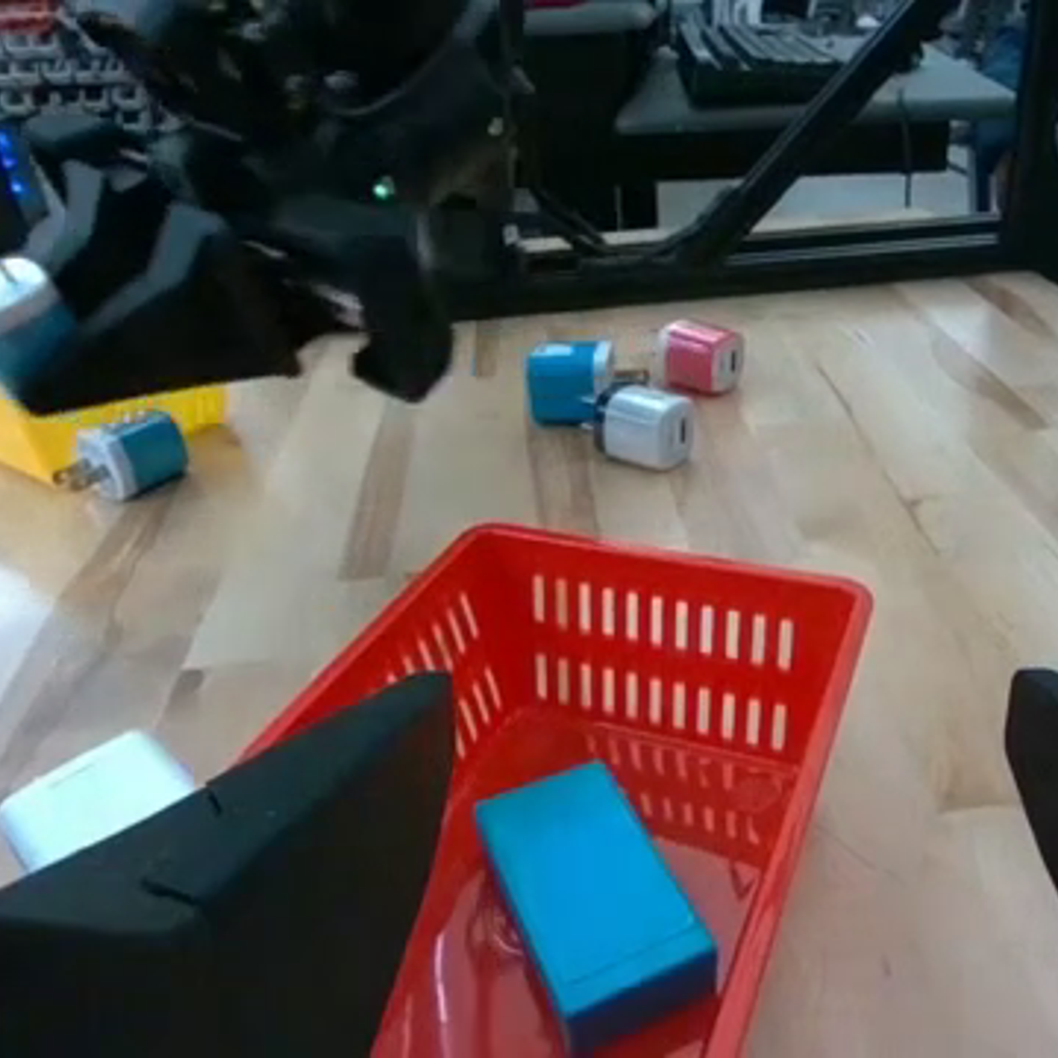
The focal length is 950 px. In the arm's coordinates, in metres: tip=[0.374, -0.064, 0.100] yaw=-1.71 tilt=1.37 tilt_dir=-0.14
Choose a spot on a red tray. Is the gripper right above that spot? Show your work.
Red tray: pixel (656, 662)
Going straight down, the gripper lands at: (734, 1021)
Error right in the picture ≈ -0.012 m
Error up in the picture ≈ 0.122 m
Picture right, in the arm's axes = (cos(yaw), sin(yaw)) = (cos(-1.71), sin(-1.71)) = (-0.139, -0.990)
Picture up, in the arm's axes = (-sin(yaw), cos(yaw)) = (0.990, -0.139)
Move = error right * picture right + error up * picture up = -0.012 * (-0.139, -0.990) + 0.122 * (0.990, -0.139) = (0.122, -0.005) m
New position = tip + move = (0.374, -0.064) + (0.122, -0.005) = (0.496, -0.069) m
Length of the move = sqrt(0.122^2 + (-0.005)^2) = 0.122 m
Lined up (within 0.02 m)? 0.122 >= 0.02, so no
